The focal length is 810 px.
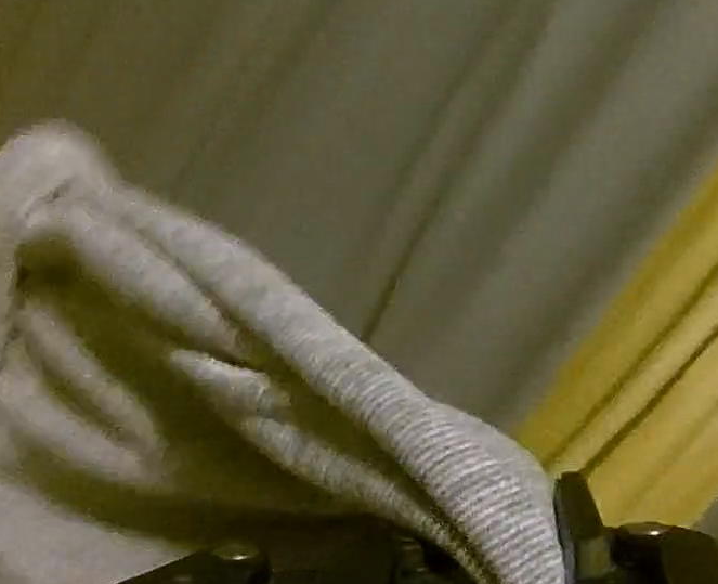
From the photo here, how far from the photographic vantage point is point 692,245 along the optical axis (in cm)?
98.1

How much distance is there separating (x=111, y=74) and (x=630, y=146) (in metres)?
0.801

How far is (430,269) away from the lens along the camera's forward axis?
1108 millimetres

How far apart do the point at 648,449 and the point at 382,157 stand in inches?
21.50

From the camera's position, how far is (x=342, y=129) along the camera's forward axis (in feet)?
3.632

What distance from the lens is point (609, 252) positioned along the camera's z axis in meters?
1.014

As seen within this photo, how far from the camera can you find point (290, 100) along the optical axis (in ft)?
3.685

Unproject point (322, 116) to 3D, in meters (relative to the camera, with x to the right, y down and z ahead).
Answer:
(-0.055, -0.243, 1.112)

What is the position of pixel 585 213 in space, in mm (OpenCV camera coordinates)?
(289, -102, 1010)

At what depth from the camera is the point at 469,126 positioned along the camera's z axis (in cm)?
104.5

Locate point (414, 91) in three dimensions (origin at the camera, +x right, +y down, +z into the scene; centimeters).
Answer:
(6.9, -26.7, 105.9)

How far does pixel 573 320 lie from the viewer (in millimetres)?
1052

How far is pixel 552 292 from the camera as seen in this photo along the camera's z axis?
3.444 feet

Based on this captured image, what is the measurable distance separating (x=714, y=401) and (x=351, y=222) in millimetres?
559

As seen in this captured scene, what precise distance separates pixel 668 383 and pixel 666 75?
0.408 metres

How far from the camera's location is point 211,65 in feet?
3.786

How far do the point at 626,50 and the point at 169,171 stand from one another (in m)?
0.693

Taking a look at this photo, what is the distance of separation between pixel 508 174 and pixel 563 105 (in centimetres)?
11.7
